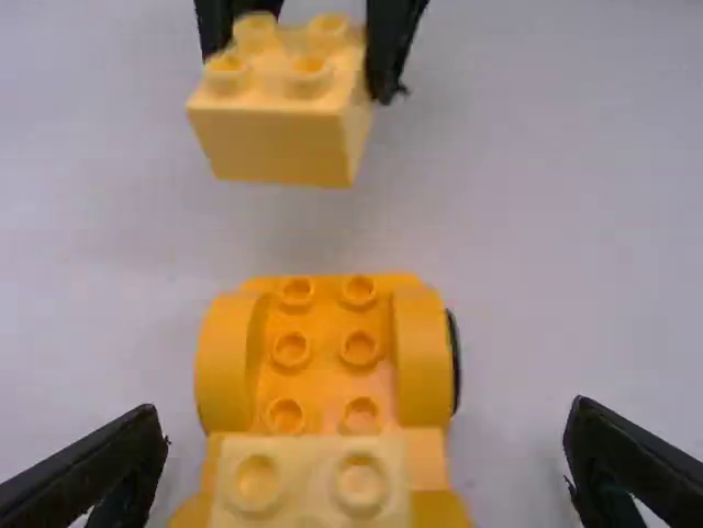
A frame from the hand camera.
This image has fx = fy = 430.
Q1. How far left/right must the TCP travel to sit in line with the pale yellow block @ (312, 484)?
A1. left by 0.008 metres

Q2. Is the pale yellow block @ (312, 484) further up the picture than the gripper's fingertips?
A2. no

